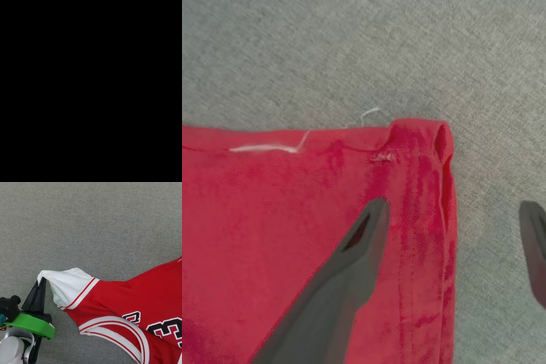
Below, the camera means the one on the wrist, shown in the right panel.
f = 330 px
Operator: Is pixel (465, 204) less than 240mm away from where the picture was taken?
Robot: Yep.
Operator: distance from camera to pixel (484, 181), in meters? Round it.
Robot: 0.13m.
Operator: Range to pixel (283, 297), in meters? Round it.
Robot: 0.15m.
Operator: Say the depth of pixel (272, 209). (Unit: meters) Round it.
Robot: 0.15m.
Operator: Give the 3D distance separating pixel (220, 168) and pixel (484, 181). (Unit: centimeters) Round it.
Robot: 11cm.
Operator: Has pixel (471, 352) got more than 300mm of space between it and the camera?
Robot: Nope.
